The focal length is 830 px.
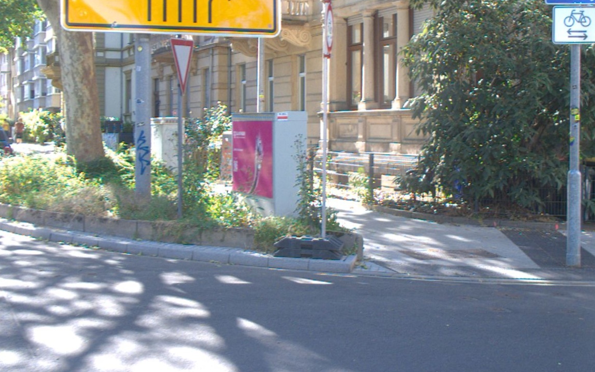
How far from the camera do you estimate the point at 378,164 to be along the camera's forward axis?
18072 mm

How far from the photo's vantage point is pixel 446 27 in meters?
13.5

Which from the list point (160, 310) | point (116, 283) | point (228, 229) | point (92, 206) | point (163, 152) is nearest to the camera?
point (160, 310)

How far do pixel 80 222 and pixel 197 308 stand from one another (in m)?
5.28

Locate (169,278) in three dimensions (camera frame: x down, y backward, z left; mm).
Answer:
(938, -8945, 1364)

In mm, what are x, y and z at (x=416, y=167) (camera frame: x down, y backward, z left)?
(-304, -14239, -2024)

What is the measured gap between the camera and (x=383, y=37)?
61.4ft

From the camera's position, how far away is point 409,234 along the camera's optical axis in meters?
12.4

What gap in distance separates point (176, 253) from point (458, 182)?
5.15m

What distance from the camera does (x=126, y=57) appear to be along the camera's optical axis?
1881 inches

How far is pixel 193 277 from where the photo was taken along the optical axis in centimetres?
896

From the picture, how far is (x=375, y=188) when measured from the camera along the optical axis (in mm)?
15385

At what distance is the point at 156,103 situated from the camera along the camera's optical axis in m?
43.2

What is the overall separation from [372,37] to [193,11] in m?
6.88

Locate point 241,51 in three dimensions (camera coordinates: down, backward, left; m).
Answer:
(-4.79, -31.07, 2.11)

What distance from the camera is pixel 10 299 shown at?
24.6ft

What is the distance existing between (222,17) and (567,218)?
680 cm

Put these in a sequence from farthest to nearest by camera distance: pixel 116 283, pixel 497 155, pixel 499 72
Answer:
pixel 499 72 → pixel 497 155 → pixel 116 283

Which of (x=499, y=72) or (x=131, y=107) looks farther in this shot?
(x=131, y=107)

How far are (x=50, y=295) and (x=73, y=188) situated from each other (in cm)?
722

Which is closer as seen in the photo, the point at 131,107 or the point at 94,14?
the point at 94,14

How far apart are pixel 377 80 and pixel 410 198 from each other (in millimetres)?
3504
